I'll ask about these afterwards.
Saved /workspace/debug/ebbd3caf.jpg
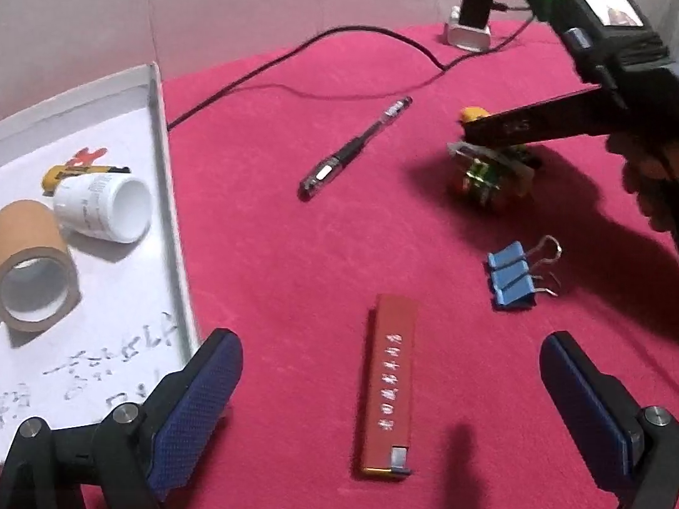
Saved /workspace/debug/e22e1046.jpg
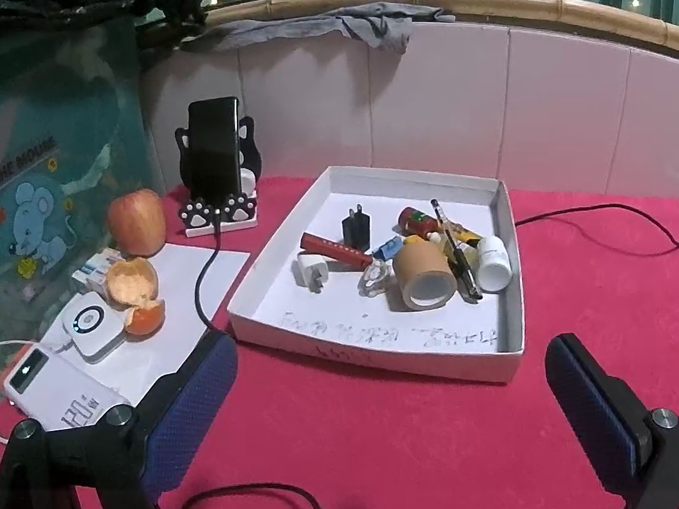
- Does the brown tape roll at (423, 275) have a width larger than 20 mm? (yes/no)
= Yes
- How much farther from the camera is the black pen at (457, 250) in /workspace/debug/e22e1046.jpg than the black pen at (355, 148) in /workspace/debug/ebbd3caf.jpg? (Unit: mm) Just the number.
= 154
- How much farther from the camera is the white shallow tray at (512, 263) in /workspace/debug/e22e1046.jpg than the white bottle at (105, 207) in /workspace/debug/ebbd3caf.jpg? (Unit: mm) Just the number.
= 234
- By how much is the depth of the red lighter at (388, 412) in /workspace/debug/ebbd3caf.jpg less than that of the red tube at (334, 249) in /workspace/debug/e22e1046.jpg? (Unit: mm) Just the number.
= 264
